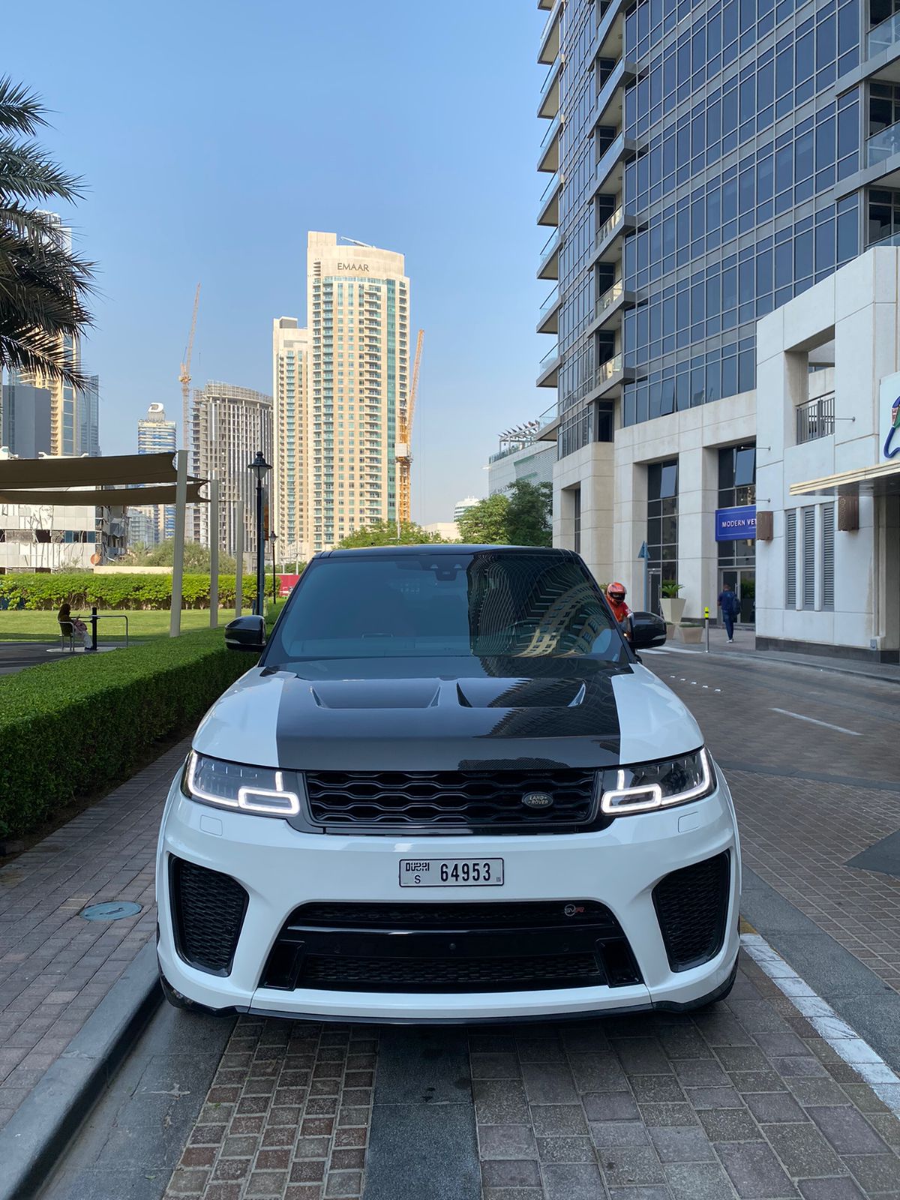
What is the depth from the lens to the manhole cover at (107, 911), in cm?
457.4
